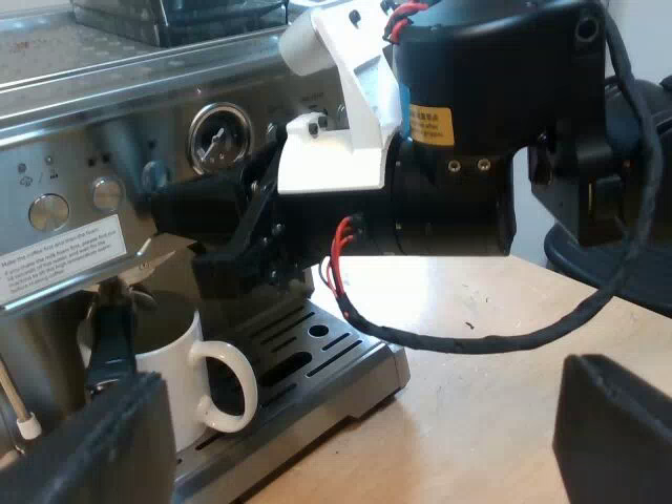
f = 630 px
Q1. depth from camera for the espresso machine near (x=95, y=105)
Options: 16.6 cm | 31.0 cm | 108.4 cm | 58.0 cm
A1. 31.0 cm

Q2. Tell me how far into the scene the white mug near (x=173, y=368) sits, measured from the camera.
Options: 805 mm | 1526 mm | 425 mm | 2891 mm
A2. 425 mm

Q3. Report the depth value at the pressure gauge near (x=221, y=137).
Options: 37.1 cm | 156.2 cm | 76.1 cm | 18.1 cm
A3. 37.1 cm

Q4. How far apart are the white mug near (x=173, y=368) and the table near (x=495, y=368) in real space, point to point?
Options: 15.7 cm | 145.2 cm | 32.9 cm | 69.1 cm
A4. 32.9 cm

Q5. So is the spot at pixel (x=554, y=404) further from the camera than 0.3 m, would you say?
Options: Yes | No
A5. Yes

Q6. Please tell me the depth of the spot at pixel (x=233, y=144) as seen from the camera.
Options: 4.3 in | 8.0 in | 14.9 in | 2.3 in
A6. 14.9 in

